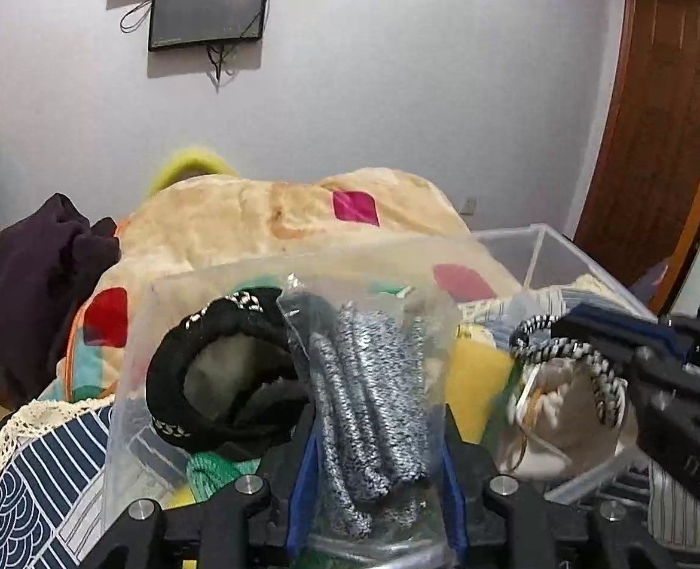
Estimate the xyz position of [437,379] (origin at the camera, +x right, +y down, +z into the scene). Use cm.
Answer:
(3.0, 3.2, 11.9)

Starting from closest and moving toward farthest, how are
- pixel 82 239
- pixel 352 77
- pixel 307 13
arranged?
1. pixel 82 239
2. pixel 307 13
3. pixel 352 77

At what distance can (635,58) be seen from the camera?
1333 millimetres

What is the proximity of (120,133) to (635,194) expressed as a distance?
248.9 centimetres

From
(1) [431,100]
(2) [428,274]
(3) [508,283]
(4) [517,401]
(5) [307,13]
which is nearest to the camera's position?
(4) [517,401]

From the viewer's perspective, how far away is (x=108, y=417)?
0.196 m

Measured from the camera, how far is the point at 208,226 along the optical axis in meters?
0.587

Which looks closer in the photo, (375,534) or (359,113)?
(375,534)

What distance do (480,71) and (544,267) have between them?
160.1 cm

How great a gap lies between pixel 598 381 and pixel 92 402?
1.015ft

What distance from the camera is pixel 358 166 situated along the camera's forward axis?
1515 mm

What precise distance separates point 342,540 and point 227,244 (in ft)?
1.779

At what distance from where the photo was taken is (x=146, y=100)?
1.073 metres

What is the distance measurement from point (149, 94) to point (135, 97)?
5.4cm

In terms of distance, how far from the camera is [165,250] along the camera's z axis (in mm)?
550

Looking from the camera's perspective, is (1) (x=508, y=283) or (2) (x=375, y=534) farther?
(1) (x=508, y=283)

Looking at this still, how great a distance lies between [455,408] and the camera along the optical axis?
0.414 feet

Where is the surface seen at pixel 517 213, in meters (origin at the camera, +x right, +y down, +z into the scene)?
(0.955, -0.433, 1.946)

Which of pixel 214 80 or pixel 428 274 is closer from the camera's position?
pixel 428 274

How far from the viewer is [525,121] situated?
162.9 cm

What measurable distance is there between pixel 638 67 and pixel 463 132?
125.3 centimetres

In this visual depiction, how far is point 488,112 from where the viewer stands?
1.547 meters

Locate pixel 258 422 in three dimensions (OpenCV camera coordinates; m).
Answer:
(-0.036, 0.051, 0.129)
